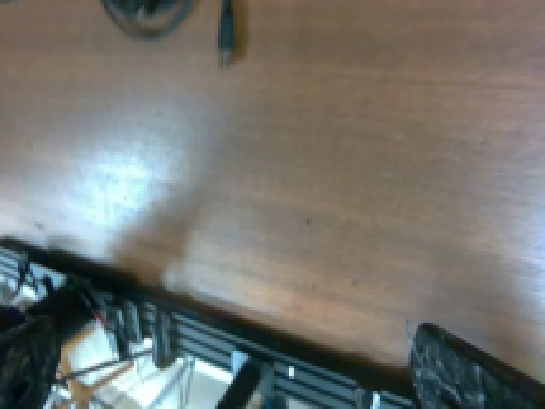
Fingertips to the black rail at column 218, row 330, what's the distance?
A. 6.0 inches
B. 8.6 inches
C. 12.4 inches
C. 12.4 inches
